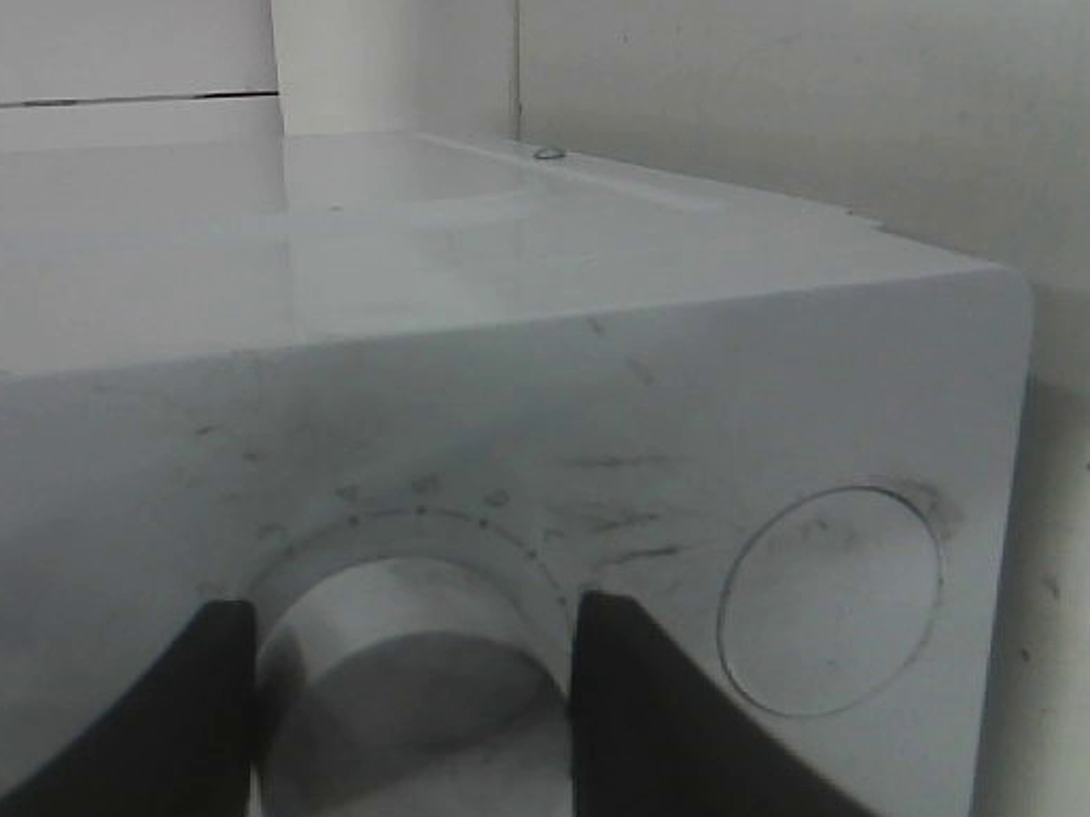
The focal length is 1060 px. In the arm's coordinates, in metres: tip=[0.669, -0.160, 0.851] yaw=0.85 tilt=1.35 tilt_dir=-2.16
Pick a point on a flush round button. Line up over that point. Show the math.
Flush round button: pixel (832, 590)
Going straight down, the gripper lands at: (411, 672)
Offset right in the image ≈ -0.013 m, after correcting for the viewing angle (in raw pixels, the point is right of the landing spot)
Offset up in the image ≈ -0.009 m, after correcting for the viewing angle (in raw pixels, the point is above the landing spot)
Image right, in the arm's axes = (cos(yaw), sin(yaw)) = (cos(0.85), sin(0.85)) = (0.660, 0.751)
Image up, in the arm's axes = (-sin(yaw), cos(yaw)) = (-0.751, 0.660)
Move = offset right × image right + offset up × image up = -0.013 × (0.660, 0.751) + (-0.009) × (-0.751, 0.660) = (-0.002, -0.016) m
New position = tip + move = (0.669, -0.160) + (-0.002, -0.016) = (0.667, -0.176) m
Distance to move = √((-0.002)² + (-0.016)²) = 0.016 m
Lined up before moving (within 0.02 m)? 0.016 < 0.02, so yes
